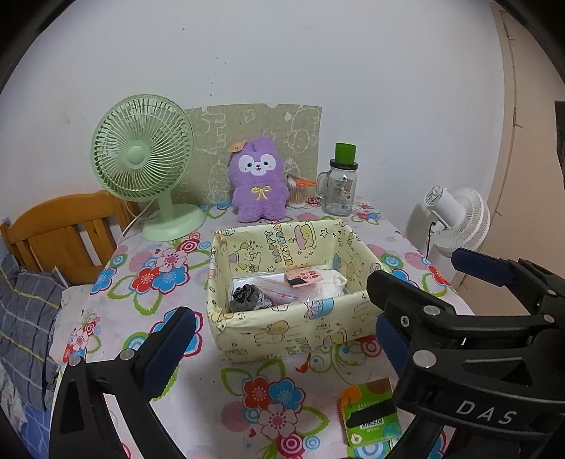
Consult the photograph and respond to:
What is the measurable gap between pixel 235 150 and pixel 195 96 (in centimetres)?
20.0

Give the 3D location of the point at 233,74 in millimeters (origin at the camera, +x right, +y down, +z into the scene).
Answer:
(-135, -452, 424)

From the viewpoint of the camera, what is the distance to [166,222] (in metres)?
0.474

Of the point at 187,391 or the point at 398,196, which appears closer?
the point at 187,391

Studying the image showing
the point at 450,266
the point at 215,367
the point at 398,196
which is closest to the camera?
the point at 215,367

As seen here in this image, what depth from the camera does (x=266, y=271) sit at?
13.46 inches

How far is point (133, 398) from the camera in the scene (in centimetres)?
4.4

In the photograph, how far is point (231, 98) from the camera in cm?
46.4

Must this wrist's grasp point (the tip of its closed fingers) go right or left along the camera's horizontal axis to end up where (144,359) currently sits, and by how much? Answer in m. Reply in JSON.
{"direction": "left", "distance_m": 0.055}

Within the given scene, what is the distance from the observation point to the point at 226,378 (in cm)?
21.5

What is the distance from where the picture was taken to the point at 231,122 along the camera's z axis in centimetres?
50.3

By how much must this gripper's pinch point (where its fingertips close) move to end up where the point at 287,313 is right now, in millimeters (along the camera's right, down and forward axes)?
(3, 24, 54)

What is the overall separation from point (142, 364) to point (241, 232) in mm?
249

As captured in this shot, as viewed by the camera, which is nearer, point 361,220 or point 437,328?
point 437,328

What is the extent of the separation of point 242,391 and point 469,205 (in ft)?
2.893

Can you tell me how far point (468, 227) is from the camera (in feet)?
1.836

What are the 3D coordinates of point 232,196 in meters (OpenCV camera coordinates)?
(-0.157, -0.150, 0.624)

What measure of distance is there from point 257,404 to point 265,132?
59.9cm

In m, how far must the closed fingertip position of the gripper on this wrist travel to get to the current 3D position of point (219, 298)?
0.106

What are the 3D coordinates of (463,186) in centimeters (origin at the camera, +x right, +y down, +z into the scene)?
(88.5, -30.1, 77.4)

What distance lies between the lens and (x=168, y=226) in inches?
18.26

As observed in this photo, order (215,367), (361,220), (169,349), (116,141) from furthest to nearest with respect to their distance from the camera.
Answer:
(361,220) > (116,141) > (215,367) > (169,349)

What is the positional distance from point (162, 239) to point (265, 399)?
1.338ft

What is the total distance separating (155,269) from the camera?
1.204ft

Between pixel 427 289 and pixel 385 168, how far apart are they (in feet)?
1.605

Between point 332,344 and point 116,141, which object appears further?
point 116,141

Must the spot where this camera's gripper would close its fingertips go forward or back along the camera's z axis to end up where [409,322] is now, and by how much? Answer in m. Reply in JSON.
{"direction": "back", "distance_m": 0.059}
